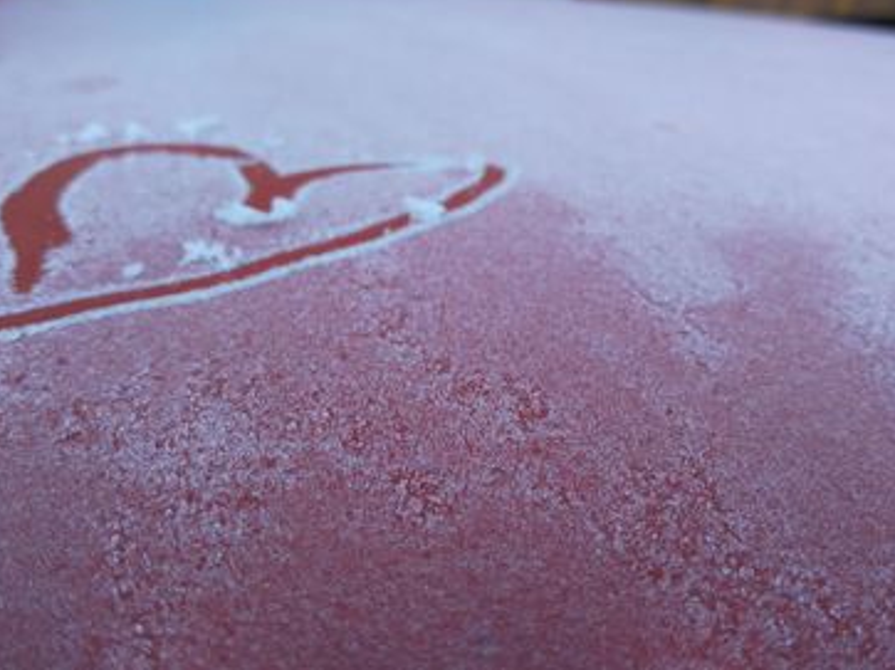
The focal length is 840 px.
Prompt: Determine the distance from the point at 174,530 to the white frost speck at pixel 258,216. Use centimeters. Answer in a sentence.
Response: The point at 174,530 and the white frost speck at pixel 258,216 are 8.2 cm apart.

Prompt: Given the white frost speck at pixel 258,216 and the point at 315,513, return the one closer to the camera. Answer in a sentence.
Response: In the depth comparison of the white frost speck at pixel 258,216 and the point at 315,513, the closer one is the point at 315,513.

Prompt: Distance from the point at 58,369 to the point at 715,359? Use centimeters. Answer in a sentence.
Response: The straight-line distance between the point at 715,359 and the point at 58,369 is 10.8 cm.

